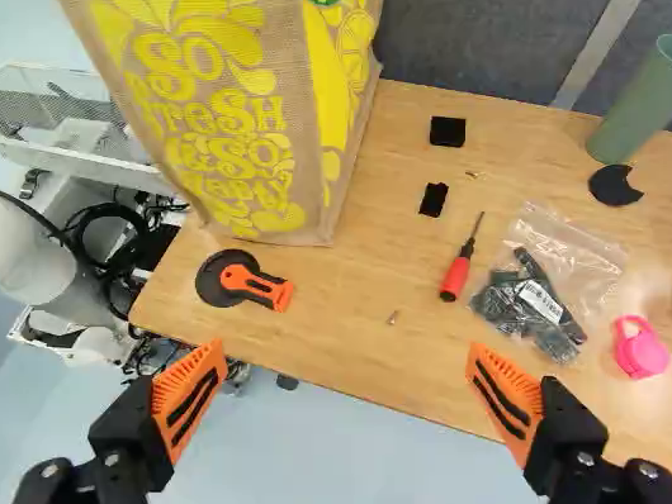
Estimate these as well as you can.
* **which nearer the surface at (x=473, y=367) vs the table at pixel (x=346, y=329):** The surface at (x=473, y=367)
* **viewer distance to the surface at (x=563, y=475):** 3.5 in
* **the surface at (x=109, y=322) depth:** 24.7 in
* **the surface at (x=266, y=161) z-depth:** 13.3 in
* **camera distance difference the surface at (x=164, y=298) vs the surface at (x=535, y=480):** 12.6 in
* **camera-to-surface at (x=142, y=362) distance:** 26.0 in
